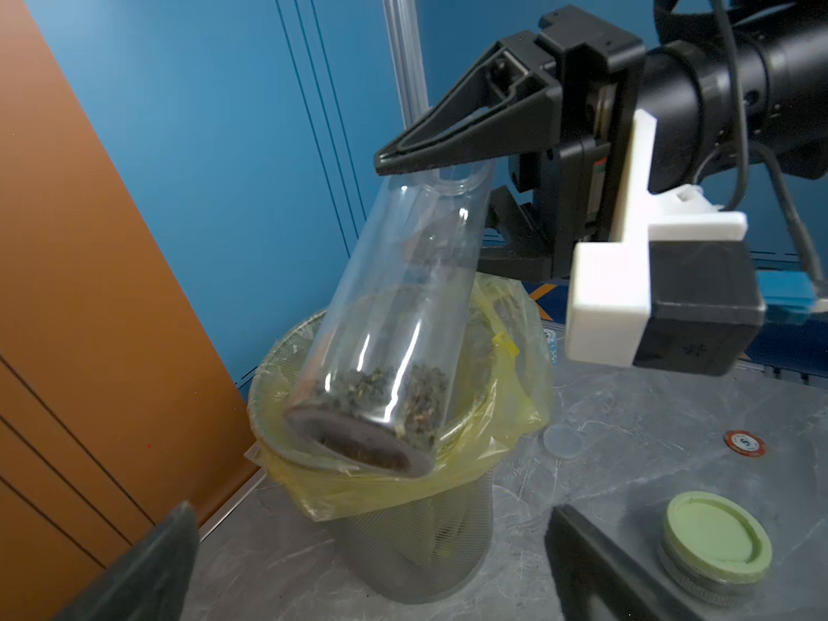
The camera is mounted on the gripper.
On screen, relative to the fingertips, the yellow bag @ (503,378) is higher.
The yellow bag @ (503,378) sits 0.29 m from the camera.
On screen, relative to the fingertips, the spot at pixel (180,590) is lower.
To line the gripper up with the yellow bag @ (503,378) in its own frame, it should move 0.10 m to the right and 0.08 m down.
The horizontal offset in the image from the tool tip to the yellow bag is 0.10 m to the right.
